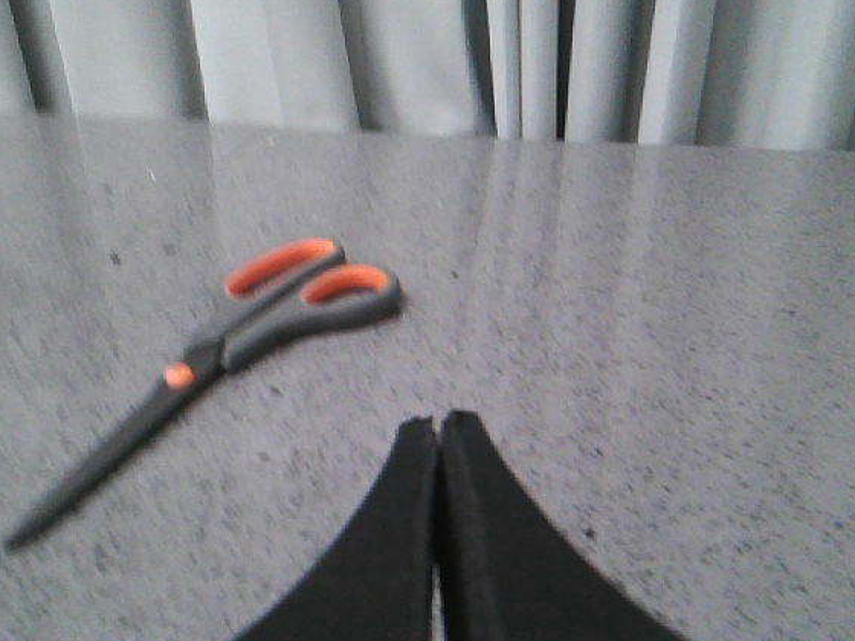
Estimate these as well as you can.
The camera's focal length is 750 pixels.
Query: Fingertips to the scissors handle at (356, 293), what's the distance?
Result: roughly 0.246 meters
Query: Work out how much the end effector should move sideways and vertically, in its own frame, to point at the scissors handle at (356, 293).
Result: 0.039 meters left, then 0.066 meters down
